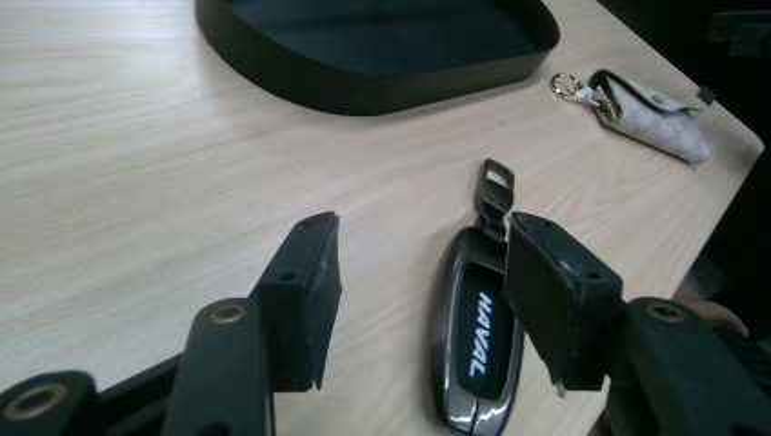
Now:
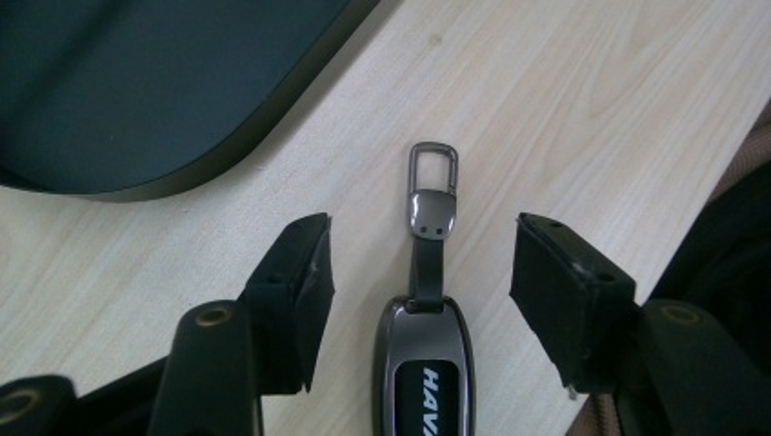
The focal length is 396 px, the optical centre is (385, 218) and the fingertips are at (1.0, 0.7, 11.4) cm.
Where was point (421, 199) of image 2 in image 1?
[491, 185]
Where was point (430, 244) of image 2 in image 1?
[493, 211]
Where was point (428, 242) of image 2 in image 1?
[492, 209]
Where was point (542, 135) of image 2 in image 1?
[566, 197]
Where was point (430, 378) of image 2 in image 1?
[484, 301]
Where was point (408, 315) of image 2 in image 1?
[478, 238]
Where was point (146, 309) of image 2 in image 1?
[257, 159]
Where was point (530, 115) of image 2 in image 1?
[558, 183]
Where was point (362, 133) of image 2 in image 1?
[452, 141]
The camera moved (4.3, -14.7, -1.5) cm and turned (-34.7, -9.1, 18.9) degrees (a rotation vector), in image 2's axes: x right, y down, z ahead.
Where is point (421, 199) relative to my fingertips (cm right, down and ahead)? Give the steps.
Match in image 1: (491, 185)
Lens distortion: small
With the camera's turn undone = (491, 185) rotated by (34.7, 9.1, -18.9) degrees = (538, -184)
Shift in y = -184 - 199 = -383 px
Pixels from centre = -184 - 218 = -402 px
Depth = (focal length * move down - pixels from centre * move ahead) / shift = (396 * (-14.7) - (-402) * (-1.5)) / (-383) = (-5821.2 - 603) / (-383) = -6424.2 / (-383) = 16.8 cm
Right of the camera = (x - centre x) * depth / focal length = (421 - 385) * 16.8 / 396 = 1.5 cm
Down from the camera = (y - centre y) * depth / focal length = (199 - 218) * 16.8 / 396 = -0.8 cm
Offset = (right, down, depth) - fingertips = (1.5, -0.8, 16.8) - (1.0, 0.7, 11.4) = (0.5, -1.5, 5.4) cm
Between the fingers? no
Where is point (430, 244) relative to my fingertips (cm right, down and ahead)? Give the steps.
Match in image 1: (493, 211)
Lens distortion: small
With the camera's turn undone = (493, 211) rotated by (34.7, 9.1, -18.9) degrees = (546, -140)
Shift in y = -140 - 244 = -384 px
Pixels from centre = -140 - 218 = -358 px
Depth = (focal length * move down - pixels from centre * move ahead) / shift = (396 * (-14.7) - (-358) * (-1.5)) / (-384) = (-5821.2 - 537) / (-384) = -6358.2 / (-384) = 16.6 cm
Right of the camera = (x - centre x) * depth / focal length = (430 - 385) * 16.6 / 396 = 1.9 cm
Down from the camera = (y - centre y) * depth / focal length = (244 - 218) * 16.6 / 396 = 1.1 cm
Offset = (right, down, depth) - fingertips = (1.9, 1.1, 16.6) - (1.0, 0.7, 11.4) = (0.9, 0.4, 5.2) cm
Between the fingers? no
